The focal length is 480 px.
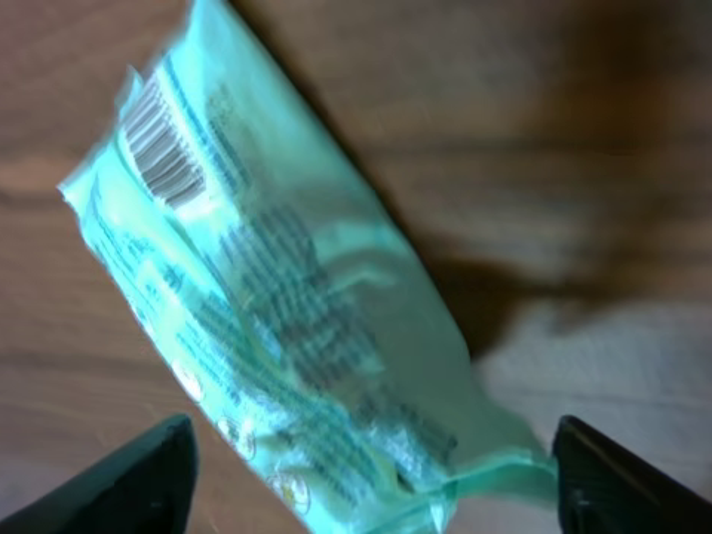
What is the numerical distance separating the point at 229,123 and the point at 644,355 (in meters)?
0.10

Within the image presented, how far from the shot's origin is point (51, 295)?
169mm

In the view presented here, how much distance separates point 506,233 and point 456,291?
1.9 cm

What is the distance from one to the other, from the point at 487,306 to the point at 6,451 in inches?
10.02

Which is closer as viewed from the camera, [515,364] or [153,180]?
[153,180]

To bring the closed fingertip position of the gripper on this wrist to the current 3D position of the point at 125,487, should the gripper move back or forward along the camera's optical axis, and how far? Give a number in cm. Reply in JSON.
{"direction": "back", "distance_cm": 2.4}

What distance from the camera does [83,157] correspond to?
135 millimetres

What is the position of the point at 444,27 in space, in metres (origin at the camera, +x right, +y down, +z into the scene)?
(0.016, -0.045, 0.088)

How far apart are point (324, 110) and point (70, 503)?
8.2 cm

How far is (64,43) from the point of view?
120 millimetres

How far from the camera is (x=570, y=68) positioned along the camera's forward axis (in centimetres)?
8.4

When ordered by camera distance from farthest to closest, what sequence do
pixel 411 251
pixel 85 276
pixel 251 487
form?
1. pixel 251 487
2. pixel 85 276
3. pixel 411 251

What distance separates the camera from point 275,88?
0.322ft

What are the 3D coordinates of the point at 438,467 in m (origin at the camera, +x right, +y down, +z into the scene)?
(0.016, 0.038, 0.090)

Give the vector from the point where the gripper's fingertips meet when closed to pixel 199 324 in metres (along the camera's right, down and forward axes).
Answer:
(-0.034, -0.023, 0.001)

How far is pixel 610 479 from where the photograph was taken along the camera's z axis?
7.0cm

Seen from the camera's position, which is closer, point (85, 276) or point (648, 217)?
point (648, 217)

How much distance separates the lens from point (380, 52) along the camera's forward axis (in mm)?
94

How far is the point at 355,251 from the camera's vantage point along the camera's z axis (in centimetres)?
9.8

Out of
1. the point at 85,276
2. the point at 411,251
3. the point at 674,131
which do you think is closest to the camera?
the point at 674,131

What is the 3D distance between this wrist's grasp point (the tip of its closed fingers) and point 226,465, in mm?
107

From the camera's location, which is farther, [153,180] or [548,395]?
[548,395]

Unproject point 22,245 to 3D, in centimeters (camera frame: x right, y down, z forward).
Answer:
(-11.0, -0.7, 16.2)

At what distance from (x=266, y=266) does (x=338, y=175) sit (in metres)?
0.03

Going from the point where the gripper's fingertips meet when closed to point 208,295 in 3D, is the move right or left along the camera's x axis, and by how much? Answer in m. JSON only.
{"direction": "left", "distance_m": 0.031}

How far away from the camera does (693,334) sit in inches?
3.85
